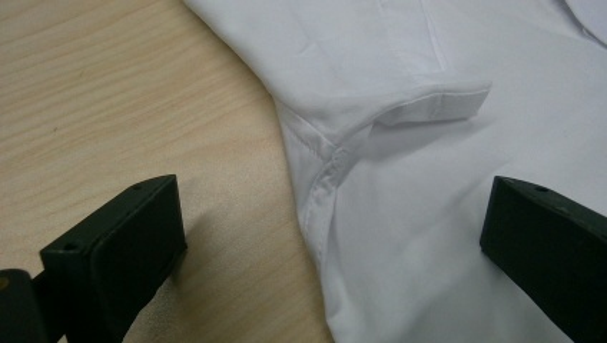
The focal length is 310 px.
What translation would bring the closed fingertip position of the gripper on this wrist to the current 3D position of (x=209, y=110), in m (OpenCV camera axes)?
(-0.046, -0.031, 0.006)

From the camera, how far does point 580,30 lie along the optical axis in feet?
0.416

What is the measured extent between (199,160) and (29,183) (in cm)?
5.8

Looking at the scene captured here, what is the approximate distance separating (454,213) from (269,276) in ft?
0.188

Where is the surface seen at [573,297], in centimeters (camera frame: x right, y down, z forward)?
(5.5, 2.6, 6.4)

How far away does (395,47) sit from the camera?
0.119 meters

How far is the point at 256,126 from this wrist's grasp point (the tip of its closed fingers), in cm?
3.6

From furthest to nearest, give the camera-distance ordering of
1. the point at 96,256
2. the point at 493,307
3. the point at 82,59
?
the point at 82,59
the point at 493,307
the point at 96,256

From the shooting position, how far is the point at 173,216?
0.081 metres

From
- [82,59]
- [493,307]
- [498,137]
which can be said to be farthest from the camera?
[82,59]

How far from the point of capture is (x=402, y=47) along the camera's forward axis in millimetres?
119

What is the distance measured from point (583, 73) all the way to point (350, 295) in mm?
119

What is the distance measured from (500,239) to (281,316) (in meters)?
0.063

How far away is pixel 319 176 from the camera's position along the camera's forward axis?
0.091 m

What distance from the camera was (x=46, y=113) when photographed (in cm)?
11.9

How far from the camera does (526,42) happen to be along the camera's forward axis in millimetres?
125

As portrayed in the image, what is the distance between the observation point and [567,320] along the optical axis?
65mm

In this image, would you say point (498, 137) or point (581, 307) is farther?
point (498, 137)

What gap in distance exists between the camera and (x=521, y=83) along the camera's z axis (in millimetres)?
112

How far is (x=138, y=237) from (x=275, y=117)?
61 millimetres

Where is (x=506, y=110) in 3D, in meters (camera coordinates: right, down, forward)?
(0.069, -0.021, 0.106)

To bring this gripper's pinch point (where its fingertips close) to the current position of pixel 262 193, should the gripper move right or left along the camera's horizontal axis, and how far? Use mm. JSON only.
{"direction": "left", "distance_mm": 23}

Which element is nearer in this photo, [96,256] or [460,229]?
[96,256]

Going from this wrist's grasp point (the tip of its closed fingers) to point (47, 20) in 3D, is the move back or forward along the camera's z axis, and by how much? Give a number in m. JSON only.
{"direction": "forward", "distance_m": 0.029}

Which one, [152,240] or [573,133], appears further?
[573,133]

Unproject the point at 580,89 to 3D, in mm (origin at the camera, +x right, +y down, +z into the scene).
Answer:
(99, -29, 110)

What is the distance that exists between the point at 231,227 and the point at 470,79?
95mm
